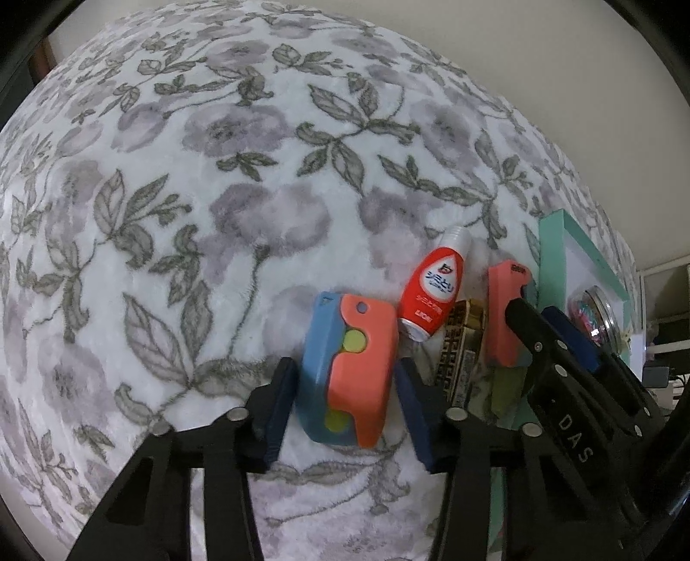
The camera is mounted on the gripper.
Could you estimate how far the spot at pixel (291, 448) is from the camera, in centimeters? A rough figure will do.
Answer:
roughly 12cm
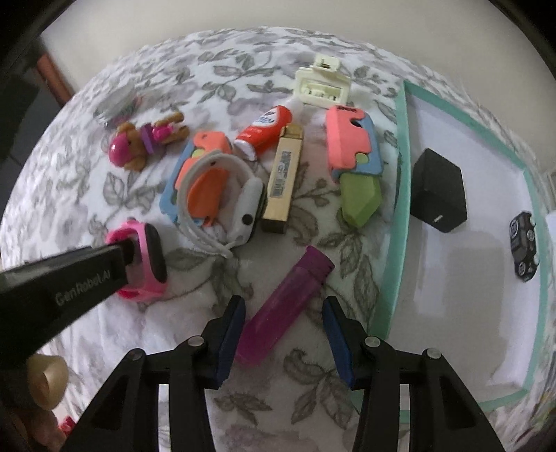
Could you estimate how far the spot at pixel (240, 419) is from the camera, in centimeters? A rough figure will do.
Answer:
roughly 10cm
